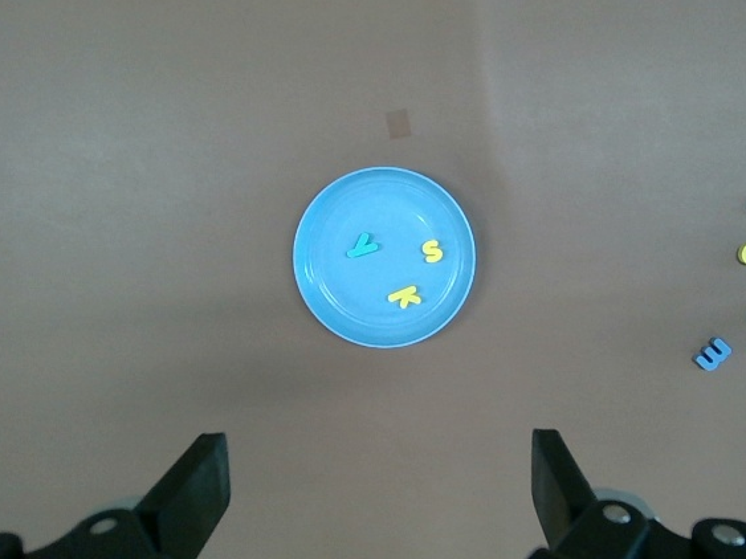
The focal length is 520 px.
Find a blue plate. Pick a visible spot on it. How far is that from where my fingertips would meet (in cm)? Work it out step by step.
Where the fingertips would meet: at (382, 440), depth: about 16.4 cm
Blue plate: at (365, 301), depth: about 58.1 cm
Ahead = object depth - fingertip depth = 58.1 - 16.4 = 41.7 cm
Right of the fingertips: about -4.6 cm
Down from the fingertips: about -0.1 cm
Distance = sqrt(ahead^2 + right^2 + down^2) = sqrt(41.7^2 + (-4.6)^2 + (-0.1)^2) = 42.0 cm
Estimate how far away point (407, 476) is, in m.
0.604
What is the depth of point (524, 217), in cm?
57.3
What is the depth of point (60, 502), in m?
0.615
